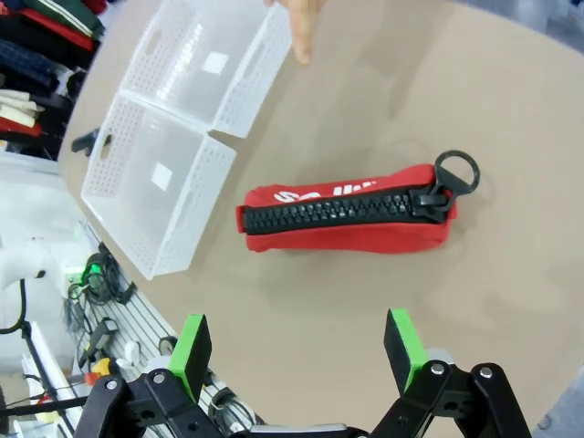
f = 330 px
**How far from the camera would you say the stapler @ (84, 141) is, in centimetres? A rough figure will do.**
64 cm.

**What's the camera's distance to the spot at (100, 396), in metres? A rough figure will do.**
0.08 m.

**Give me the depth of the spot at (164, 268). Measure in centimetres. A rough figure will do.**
43 cm.

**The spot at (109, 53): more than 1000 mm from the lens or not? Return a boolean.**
False

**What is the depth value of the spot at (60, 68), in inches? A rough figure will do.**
54 in.

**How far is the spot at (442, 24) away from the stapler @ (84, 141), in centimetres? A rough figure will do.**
73 cm.

